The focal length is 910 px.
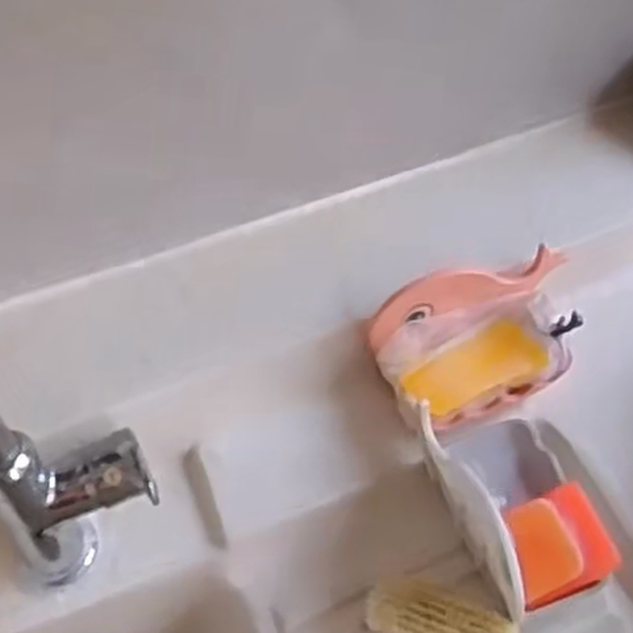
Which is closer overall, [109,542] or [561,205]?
[109,542]

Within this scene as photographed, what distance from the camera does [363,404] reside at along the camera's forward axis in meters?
0.63

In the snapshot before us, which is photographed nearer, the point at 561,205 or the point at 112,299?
the point at 112,299

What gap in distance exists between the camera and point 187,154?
0.63m

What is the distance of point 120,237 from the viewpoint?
2.106 feet

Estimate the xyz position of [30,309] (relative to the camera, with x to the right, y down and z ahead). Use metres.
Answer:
(-0.193, -0.005, 0.634)

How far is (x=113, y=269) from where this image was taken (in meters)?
0.65

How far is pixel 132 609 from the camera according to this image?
24.01 inches

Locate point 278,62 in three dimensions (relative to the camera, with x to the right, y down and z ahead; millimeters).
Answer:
(-25, -169, 599)

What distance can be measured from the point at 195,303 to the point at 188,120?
12.7cm

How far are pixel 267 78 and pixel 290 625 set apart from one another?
1.169ft

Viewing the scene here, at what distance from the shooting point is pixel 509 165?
2.405ft

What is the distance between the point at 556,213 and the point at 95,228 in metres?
0.36

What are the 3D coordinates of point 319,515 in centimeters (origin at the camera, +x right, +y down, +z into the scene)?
(0.3, 13.1, 61.0)

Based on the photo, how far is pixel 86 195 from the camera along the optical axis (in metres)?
0.62

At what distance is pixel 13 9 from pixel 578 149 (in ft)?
1.48

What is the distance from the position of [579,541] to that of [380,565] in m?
0.13

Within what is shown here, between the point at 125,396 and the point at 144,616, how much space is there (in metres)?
0.14

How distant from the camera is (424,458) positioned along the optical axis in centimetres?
61.5

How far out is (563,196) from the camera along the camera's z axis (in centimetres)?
73.9
